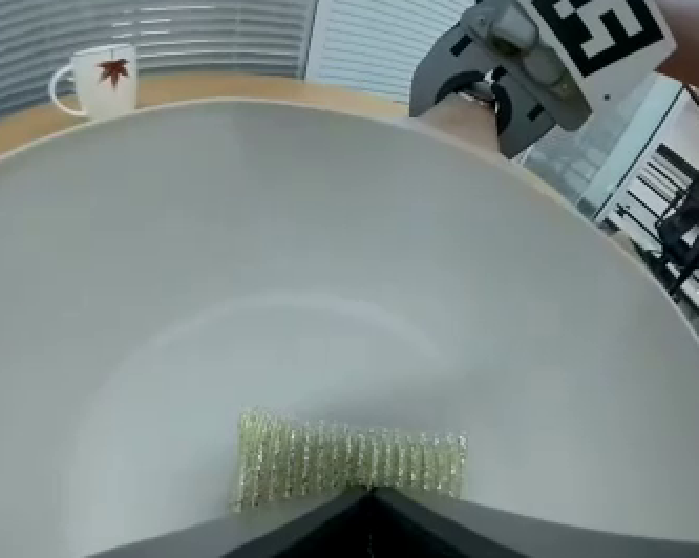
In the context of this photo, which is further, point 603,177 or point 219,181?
point 603,177

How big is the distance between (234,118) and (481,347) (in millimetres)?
167

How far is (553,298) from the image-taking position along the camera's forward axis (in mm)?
139

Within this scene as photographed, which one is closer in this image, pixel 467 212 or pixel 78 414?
pixel 78 414

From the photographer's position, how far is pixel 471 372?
15.1 cm

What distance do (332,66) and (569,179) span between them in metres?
2.607

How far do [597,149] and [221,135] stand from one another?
10.341 ft

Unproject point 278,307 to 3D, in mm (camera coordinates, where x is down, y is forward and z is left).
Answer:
(14, 163, 37)

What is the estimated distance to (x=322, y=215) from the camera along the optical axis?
168mm

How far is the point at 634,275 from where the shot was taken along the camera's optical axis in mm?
113

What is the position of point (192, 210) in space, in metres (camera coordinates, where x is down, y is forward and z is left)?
(-0.035, 0.147, 0.076)

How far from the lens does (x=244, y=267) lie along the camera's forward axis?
16.1 cm

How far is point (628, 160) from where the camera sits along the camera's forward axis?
2076 millimetres

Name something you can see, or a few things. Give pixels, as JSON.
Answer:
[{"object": "yellow-green mesh scrubber", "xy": [349, 456]}]

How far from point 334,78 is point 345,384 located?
81.5cm

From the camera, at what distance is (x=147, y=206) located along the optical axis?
13.4 cm

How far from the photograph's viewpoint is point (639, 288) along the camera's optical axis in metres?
0.112

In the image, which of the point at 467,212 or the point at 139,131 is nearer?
the point at 139,131
